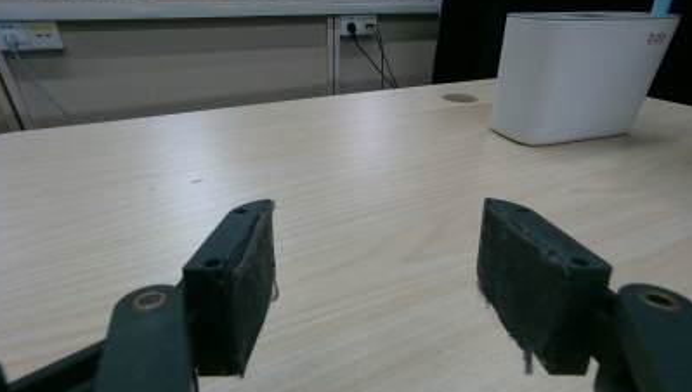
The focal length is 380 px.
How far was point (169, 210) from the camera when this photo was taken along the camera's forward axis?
0.829ft

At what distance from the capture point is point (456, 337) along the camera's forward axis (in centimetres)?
16.4

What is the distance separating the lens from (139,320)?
0.201 feet

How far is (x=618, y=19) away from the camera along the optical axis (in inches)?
12.46

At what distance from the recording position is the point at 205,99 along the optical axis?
151.7 cm

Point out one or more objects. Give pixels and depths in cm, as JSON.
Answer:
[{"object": "holder", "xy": [576, 78], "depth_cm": 33.3}]

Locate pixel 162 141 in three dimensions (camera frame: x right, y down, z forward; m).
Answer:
(-0.179, -0.053, 0.365)

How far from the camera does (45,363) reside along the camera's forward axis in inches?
5.77

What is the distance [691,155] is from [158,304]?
46.1cm

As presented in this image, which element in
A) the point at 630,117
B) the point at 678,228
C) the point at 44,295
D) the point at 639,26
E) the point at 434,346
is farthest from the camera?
the point at 630,117

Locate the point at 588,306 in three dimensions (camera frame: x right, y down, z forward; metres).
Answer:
(0.045, 0.020, 0.069)

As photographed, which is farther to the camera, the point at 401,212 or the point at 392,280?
the point at 401,212

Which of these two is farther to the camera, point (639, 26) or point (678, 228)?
point (639, 26)

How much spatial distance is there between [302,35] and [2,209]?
1.48 m

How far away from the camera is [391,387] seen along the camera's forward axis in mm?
142

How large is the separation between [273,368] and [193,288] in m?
0.10

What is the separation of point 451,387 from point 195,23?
1538 mm

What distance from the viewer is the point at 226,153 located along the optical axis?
1.114 feet
